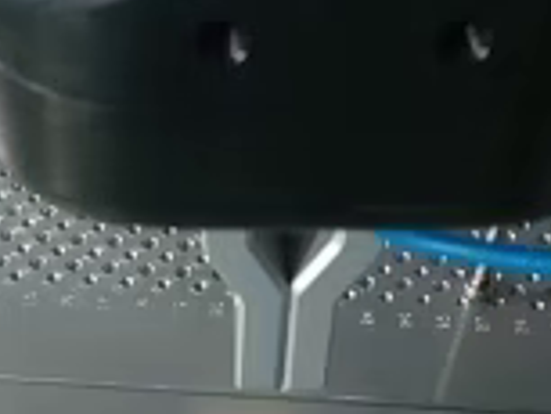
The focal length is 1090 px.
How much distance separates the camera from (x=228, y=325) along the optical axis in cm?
56.8

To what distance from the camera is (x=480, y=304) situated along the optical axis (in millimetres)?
590

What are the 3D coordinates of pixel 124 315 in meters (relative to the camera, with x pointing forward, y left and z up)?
(0.567, 0.079, -0.056)

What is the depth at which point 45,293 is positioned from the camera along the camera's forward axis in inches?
22.60

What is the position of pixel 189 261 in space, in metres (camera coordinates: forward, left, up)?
(0.599, 0.047, -0.029)

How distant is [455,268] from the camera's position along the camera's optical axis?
1.995 ft

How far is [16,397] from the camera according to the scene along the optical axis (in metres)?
0.524

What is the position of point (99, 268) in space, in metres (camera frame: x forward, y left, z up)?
(0.590, 0.096, -0.033)

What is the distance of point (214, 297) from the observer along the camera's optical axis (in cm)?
58.1

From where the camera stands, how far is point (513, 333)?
0.578m

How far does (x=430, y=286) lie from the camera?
598mm

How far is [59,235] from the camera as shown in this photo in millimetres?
606
